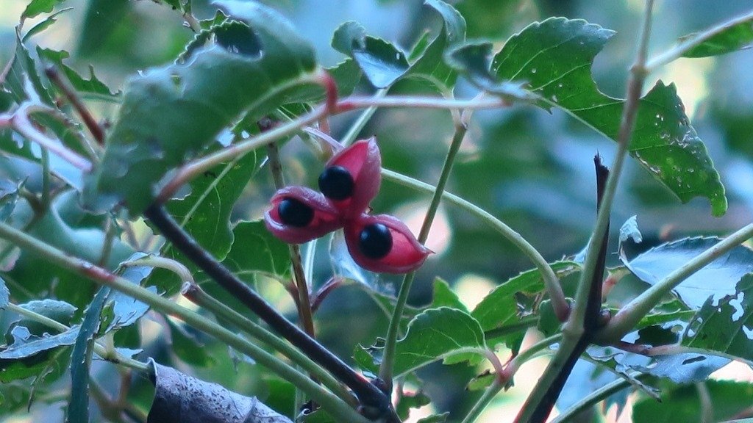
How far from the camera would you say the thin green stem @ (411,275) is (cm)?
17.4 cm or so.

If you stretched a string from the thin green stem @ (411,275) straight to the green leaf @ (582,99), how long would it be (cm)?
Best guess: 3.8 cm.

